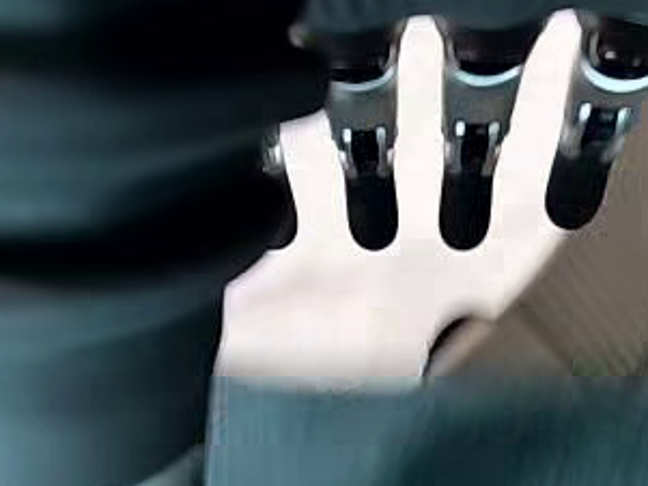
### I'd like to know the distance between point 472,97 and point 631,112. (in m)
0.036 m

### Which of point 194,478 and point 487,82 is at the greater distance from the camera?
point 487,82

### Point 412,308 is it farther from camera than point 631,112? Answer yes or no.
yes

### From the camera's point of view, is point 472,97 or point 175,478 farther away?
point 472,97

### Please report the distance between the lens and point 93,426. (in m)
0.058 m

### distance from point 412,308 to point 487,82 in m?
0.364 m

